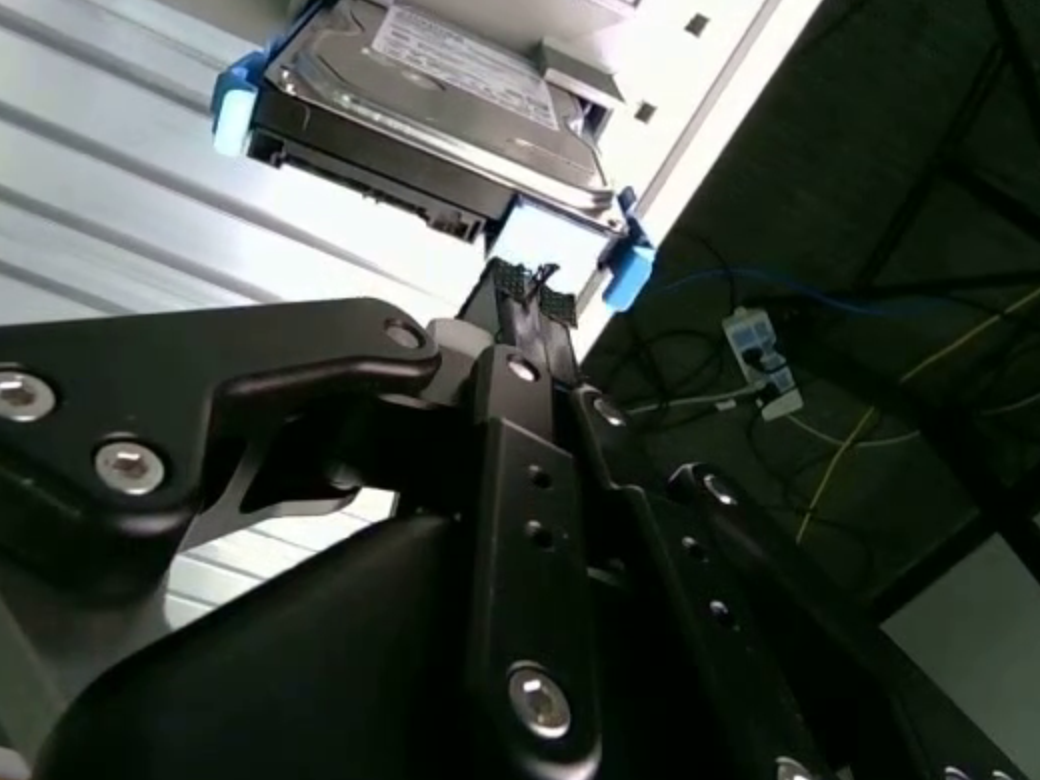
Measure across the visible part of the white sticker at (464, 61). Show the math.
Real size ≈ 6.0 cm
Edges: (383, 25), (550, 101)
Apparent size = √((550 - 383)² + (101 - 25)²) = 183 px
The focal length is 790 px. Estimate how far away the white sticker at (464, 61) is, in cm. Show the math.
Distance from the camera = focal length · real size / apparent size = 790 · 6.0 / 183 = 25.9 cm
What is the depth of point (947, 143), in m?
1.142
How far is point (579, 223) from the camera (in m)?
0.204
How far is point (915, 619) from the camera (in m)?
1.626
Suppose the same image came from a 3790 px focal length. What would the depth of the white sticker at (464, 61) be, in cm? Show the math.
Distance from the camera = focal length · real size / apparent size = 3790 · 6.0 / 183 = 124.3 cm
